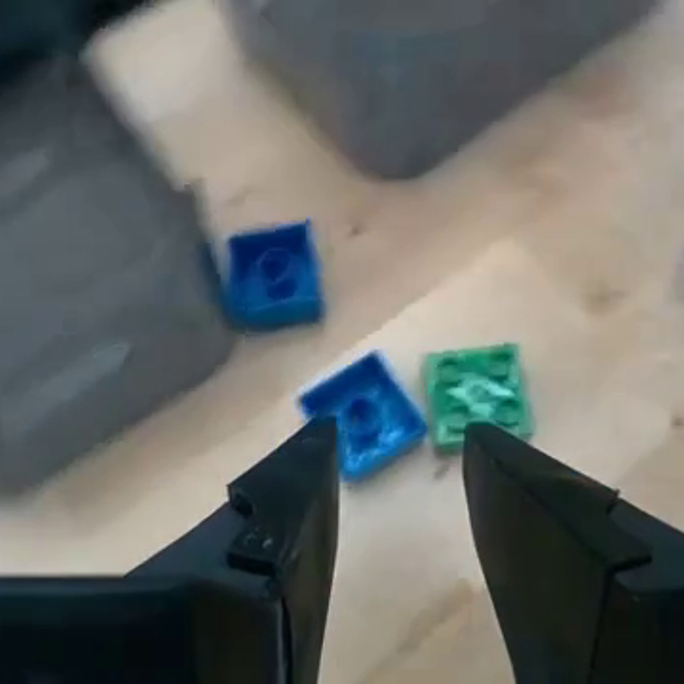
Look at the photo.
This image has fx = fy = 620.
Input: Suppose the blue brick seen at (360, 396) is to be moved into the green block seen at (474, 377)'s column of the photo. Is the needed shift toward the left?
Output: no
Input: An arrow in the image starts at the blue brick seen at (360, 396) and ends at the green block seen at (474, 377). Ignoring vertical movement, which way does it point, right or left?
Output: right
